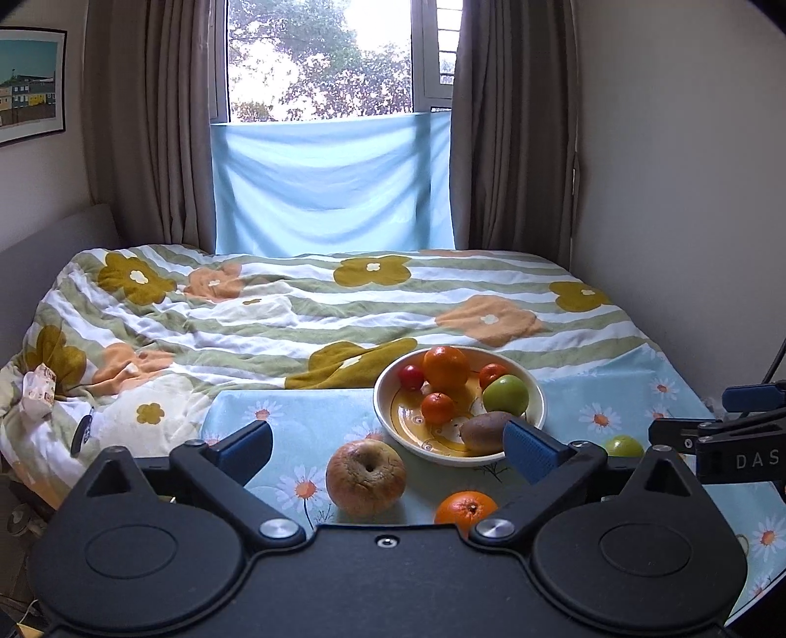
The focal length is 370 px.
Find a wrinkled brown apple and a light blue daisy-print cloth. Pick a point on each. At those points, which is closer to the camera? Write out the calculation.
Wrinkled brown apple: pixel (367, 475), depth ≈ 29.3 cm
Light blue daisy-print cloth: pixel (629, 390), depth ≈ 44.5 cm
Depths: 29.3 < 44.5
Closer to the camera: wrinkled brown apple
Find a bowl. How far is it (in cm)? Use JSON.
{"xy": [432, 437], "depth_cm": 39.3}
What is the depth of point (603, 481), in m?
0.09
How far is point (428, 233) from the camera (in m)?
1.69
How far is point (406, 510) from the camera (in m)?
0.32
